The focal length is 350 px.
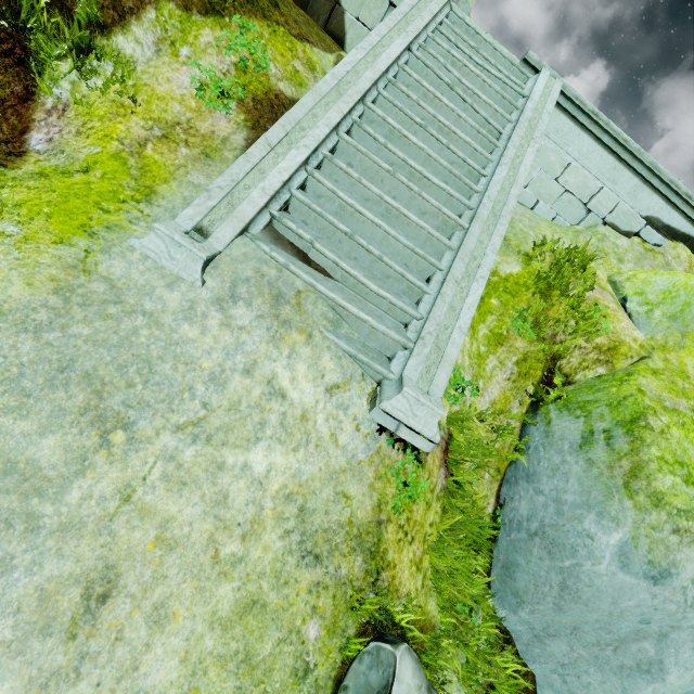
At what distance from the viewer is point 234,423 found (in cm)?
268

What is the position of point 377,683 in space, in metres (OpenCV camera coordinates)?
(0.21, 2.34, 2.41)

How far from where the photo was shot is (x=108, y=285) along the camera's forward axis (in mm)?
2617

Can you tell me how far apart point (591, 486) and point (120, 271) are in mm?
5268

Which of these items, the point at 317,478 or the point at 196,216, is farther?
the point at 196,216

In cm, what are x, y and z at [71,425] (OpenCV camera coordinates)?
(-170, 48, 214)

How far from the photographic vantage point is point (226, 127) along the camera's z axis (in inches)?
147

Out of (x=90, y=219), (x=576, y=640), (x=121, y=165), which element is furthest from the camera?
(x=576, y=640)

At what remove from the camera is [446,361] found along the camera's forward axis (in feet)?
12.1

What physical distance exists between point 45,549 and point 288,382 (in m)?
1.82

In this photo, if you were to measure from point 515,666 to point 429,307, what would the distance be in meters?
4.61

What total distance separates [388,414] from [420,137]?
13.4 feet

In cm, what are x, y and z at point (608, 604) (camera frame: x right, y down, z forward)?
(278, 273, 368)

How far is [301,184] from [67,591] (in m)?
3.95

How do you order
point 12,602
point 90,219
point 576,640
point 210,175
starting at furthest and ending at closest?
point 576,640
point 210,175
point 90,219
point 12,602

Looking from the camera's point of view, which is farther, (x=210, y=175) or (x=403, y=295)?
(x=403, y=295)

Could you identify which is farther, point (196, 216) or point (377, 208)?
point (377, 208)

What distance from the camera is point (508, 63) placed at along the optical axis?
649 centimetres

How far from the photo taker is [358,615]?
286 cm

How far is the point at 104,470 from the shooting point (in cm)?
216

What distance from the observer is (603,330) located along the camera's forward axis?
5113 mm

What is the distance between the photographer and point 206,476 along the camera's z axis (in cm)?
246

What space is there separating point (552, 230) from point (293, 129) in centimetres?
533
